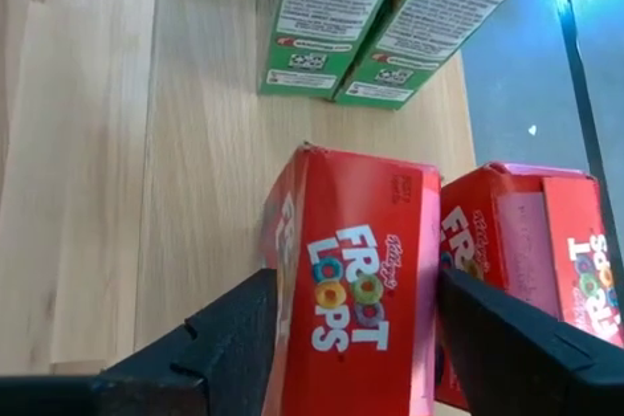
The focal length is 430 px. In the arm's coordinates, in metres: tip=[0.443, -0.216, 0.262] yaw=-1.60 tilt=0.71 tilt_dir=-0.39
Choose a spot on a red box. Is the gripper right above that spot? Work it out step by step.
Red box: at (353, 309)
Spot straight below the gripper: (363, 284)
Error right in the image ≈ -0.006 m
Error up in the image ≈ -0.007 m
Image right, in the arm's axes = (cos(yaw), sin(yaw)) = (cos(-1.60), sin(-1.60)) = (-0.029, -1.000)
Image up, in the arm's axes = (-sin(yaw), cos(yaw)) = (1.000, -0.029)
Move = error right * image right + error up * image up = -0.006 * (-0.029, -1.000) + (-0.007) * (1.000, -0.029) = (-0.007, 0.006) m
Target = tip + move = (0.443, -0.216) + (-0.007, 0.006) = (0.436, -0.210) m
Length of the move = sqrt((-0.007)^2 + 0.006^2) = 0.009 m
Lined up (within 0.02 m)? 0.009 < 0.02, so yes
